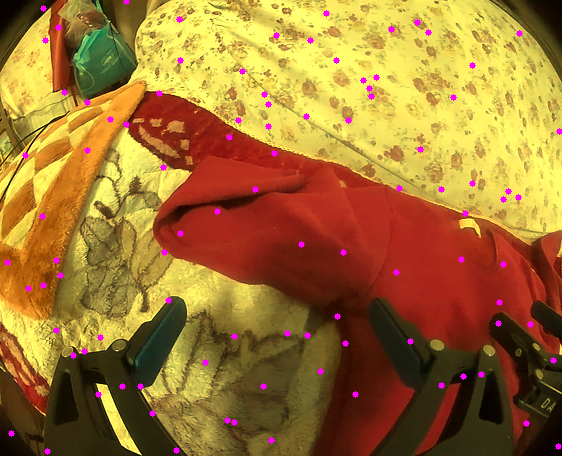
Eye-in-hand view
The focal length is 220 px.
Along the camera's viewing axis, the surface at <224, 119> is thirty-two centimetres out.
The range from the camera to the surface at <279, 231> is seventeen centimetres.
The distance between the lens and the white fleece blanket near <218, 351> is fourteen centimetres.
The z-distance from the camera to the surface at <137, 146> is twenty-one centimetres.
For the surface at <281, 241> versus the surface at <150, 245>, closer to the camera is the surface at <281, 241>.
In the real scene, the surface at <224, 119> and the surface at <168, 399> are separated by thirty-eight centimetres, point to point.
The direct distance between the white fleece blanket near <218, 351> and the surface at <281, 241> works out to nine centimetres.
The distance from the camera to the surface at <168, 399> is eleven centimetres.
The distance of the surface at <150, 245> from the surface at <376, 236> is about twenty-four centimetres.
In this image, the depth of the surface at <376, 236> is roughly nineteen centimetres.
